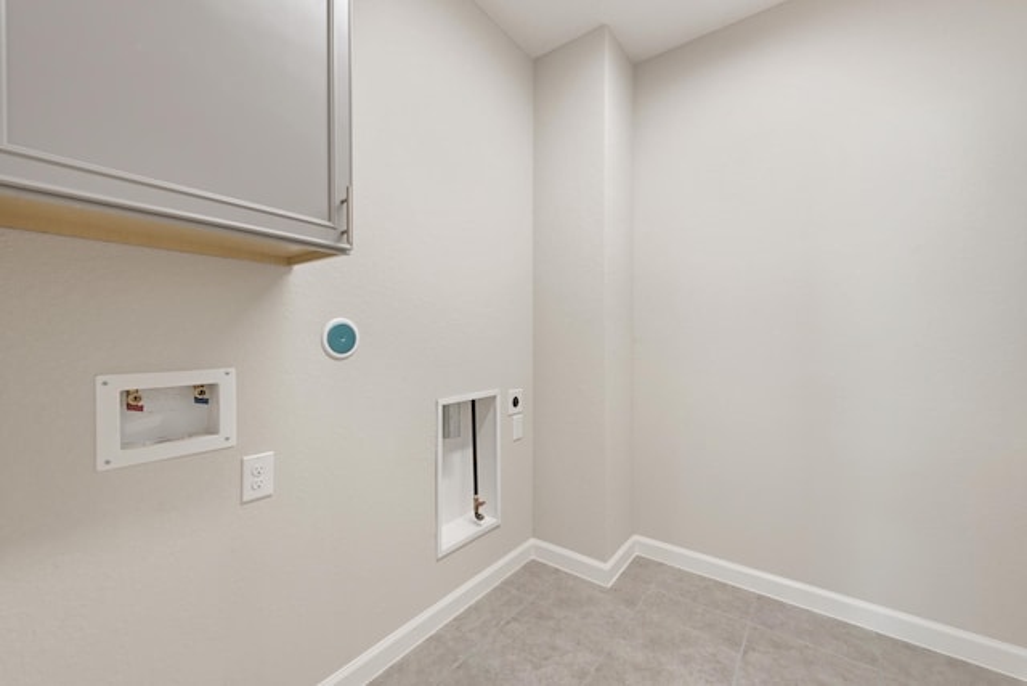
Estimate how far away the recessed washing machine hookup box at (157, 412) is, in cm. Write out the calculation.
Endpoints: (95, 423), (237, 414)
Physical size ≈ 36.0 cm
Apparent size = sqrt((237 - 95)^2 + (423 - 414)^2) = 142 px
Focal length ≈ 430 px
Distance = focal length * physical size / apparent size = 430 * 36.0 / 142 = 109.0 cm
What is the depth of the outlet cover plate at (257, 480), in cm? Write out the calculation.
Endpoints: (257, 453), (257, 500)
Physical size ≈ 13.4 cm
Apparent size = 500 - 453 = 47 px
Distance = focal length * physical size / apparent size = 430 * 13.4 / 47 = 122.6 cm
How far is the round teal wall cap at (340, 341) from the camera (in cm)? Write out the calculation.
Endpoints: (340, 318), (340, 359)
Physical size ≈ 14.0 cm
Apparent size = 359 - 318 = 41 px
Distance = focal length * physical size / apparent size = 430 * 14.0 / 41 = 146.8 cm
